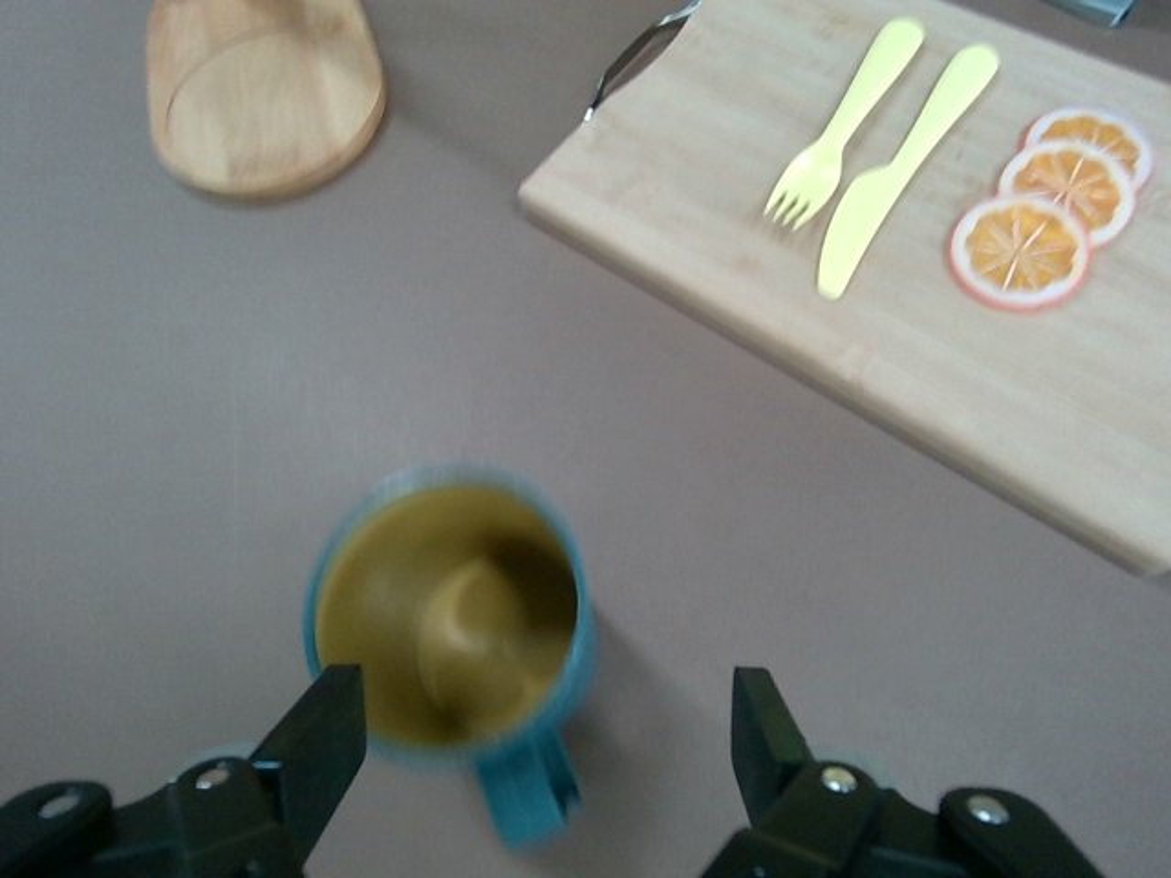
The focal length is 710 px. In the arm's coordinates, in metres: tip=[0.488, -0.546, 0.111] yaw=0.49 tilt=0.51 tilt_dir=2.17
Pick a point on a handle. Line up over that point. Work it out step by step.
Handle: at (531, 785)
Spot straight below the gripper: (587, 732)
Offset right in the image ~ -0.014 m
Offset up in the image ~ -0.018 m
Image right, in the arm's axes = (cos(yaw), sin(yaw)) = (cos(0.49), sin(0.49)) = (0.882, 0.471)
Image up, in the arm's axes = (-sin(yaw), cos(yaw)) = (-0.471, 0.882)
Move = offset right * image right + offset up * image up = -0.014 * (0.882, 0.471) + (-0.018) * (-0.471, 0.882) = (-0.004, -0.022) m
Goal = tip + move = (0.488, -0.546) + (-0.004, -0.022) = (0.484, -0.568) m
Distance to move = sqrt((-0.004)**2 + (-0.022)**2) = 0.022 m
Already lined up (within 0.02 m)? 0.022 >= 0.02, so no
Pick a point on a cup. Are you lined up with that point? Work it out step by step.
Cup: at (449, 584)
Spot straight below the gripper: (587, 732)
Offset right in the image ~ -0.045 m
Offset up in the image ~ 0.049 m
Image right, in the arm's axes = (cos(yaw), sin(yaw)) = (cos(0.49), sin(0.49)) = (0.882, 0.471)
Image up, in the arm's axes = (-sin(yaw), cos(yaw)) = (-0.471, 0.882)
Move = offset right * image right + offset up * image up = -0.045 * (0.882, 0.471) + 0.049 * (-0.471, 0.882) = (-0.063, 0.022) m
Goal = tip + move = (0.488, -0.546) + (-0.063, 0.022) = (0.425, -0.524) m
Distance to move = sqrt((-0.063)**2 + 0.022**2) = 0.067 m
Lined up (within 0.02 m)? 0.067 >= 0.02, so no
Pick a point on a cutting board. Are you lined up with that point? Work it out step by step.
Cutting board: at (1047, 403)
Spot straight below the gripper: (587, 732)
Offset right in the image ~ 0.197 m
Offset up in the image ~ 0.123 m
Image right, in the arm's axes = (cos(yaw), sin(yaw)) = (cos(0.49), sin(0.49)) = (0.882, 0.471)
Image up, in the arm's axes = (-sin(yaw), cos(yaw)) = (-0.471, 0.882)
Move = offset right * image right + offset up * image up = 0.197 * (0.882, 0.471) + 0.123 * (-0.471, 0.882) = (0.116, 0.201) m
Goal = tip + move = (0.488, -0.546) + (0.116, 0.201) = (0.604, -0.345) m
Distance to move = sqrt(0.116**2 + 0.201**2) = 0.232 m
Lined up (within 0.02 m)? 0.232 >= 0.02, so no
